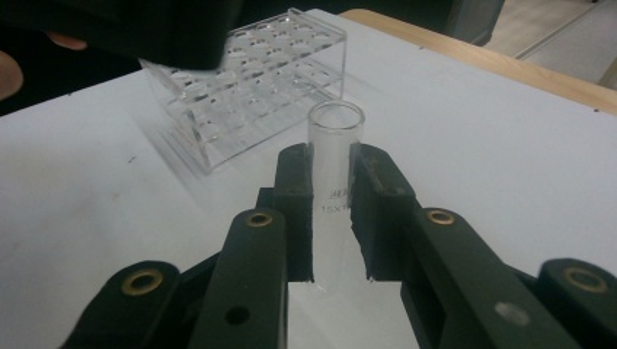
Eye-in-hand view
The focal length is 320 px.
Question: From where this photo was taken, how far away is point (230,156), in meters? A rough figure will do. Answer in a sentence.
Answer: The depth of point (230,156) is 0.27 meters.

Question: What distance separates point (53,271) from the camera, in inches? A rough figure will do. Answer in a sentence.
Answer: Point (53,271) lies at roughly 8 inches from the camera.

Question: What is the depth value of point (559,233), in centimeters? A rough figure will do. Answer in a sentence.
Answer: The z-distance from the camera to point (559,233) is 21 centimeters.

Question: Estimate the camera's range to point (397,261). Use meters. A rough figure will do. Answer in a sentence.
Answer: Measured from the camera, point (397,261) is 0.08 meters away.

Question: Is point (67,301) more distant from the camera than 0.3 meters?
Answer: No.

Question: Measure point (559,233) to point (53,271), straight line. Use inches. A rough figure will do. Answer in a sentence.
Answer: The actual distance between point (559,233) and point (53,271) is close to 13 inches.

